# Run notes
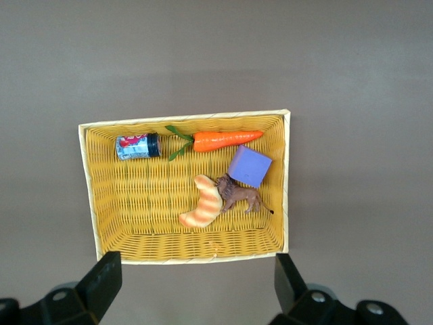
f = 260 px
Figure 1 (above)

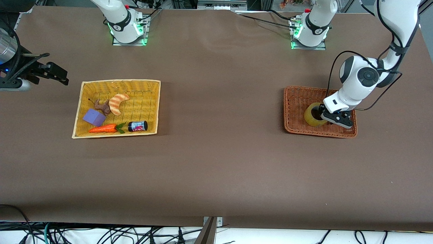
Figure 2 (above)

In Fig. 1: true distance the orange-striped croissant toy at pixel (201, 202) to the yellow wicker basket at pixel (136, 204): 14.5cm.
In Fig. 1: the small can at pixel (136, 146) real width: 4.3cm.
